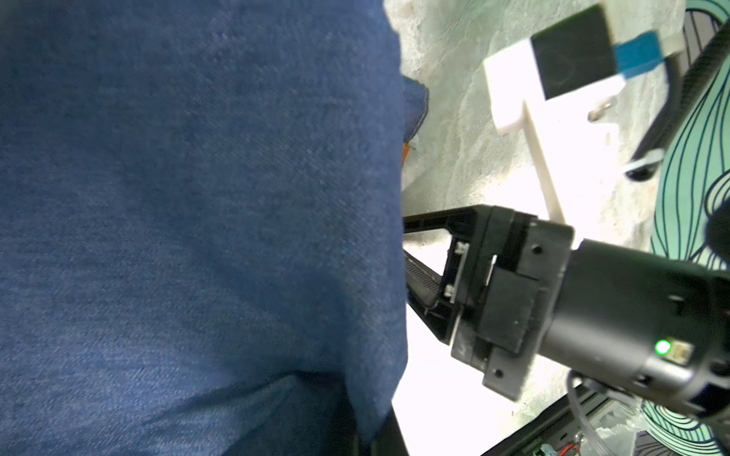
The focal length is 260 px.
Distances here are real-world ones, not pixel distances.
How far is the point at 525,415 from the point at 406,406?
19.3 cm

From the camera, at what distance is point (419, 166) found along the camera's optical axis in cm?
19.4

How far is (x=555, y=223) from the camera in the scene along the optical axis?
0.087m

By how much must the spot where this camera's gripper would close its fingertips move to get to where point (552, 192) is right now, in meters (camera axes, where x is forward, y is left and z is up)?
(0.016, -0.084, 0.068)

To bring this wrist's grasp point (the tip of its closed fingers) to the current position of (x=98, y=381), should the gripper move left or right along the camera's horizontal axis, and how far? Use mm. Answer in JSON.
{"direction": "left", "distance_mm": 96}

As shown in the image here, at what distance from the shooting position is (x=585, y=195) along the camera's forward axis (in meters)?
0.109

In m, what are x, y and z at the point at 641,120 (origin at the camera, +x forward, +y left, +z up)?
(0.297, -0.329, 0.125)

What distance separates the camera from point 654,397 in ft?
0.312

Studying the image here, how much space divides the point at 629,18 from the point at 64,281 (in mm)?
465

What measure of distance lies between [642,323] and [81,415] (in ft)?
0.690

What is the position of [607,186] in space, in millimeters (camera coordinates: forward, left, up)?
(295, -286, 53)

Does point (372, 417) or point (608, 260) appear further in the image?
point (608, 260)

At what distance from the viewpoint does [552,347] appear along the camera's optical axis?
107mm

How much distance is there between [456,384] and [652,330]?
0.199 metres

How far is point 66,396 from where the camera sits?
0.310 ft

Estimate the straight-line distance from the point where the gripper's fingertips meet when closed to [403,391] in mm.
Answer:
164

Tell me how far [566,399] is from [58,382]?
49.2cm

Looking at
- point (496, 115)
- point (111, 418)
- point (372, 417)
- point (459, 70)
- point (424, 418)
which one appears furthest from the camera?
point (424, 418)

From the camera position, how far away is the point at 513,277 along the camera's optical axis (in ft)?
0.296

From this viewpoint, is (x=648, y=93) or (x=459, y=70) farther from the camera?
(x=648, y=93)

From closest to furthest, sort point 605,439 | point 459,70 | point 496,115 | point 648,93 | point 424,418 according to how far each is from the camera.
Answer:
1. point 496,115
2. point 459,70
3. point 424,418
4. point 648,93
5. point 605,439

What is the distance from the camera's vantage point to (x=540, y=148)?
112mm

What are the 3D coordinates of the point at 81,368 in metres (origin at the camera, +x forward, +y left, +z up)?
(0.095, 0.104, -0.046)

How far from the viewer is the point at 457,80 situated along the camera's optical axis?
0.193 meters

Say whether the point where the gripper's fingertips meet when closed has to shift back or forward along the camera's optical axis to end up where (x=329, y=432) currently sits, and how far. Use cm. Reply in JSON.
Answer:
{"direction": "back", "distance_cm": 2.8}

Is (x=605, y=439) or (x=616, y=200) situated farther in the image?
(x=605, y=439)
